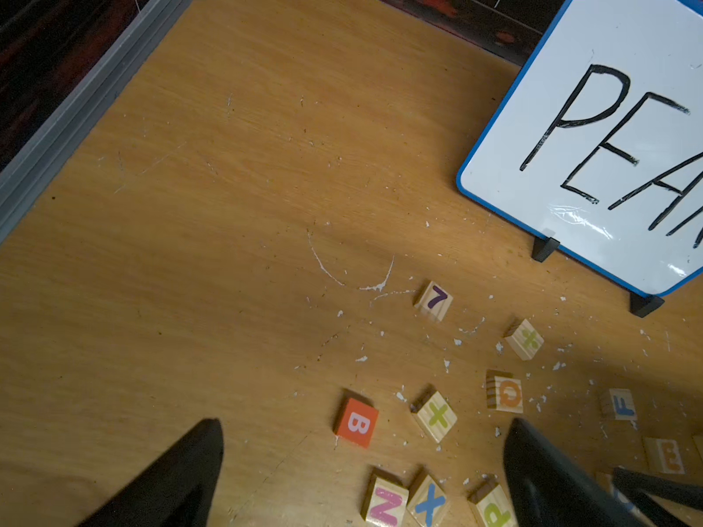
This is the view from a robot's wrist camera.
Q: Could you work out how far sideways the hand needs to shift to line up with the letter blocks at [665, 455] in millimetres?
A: Should be 341 mm right.
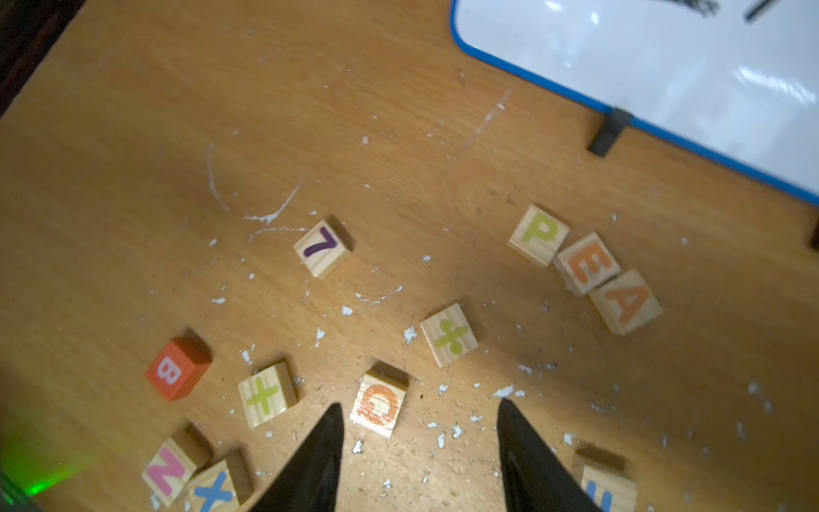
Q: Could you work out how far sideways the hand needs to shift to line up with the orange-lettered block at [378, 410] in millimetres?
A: Should be 21 mm left.
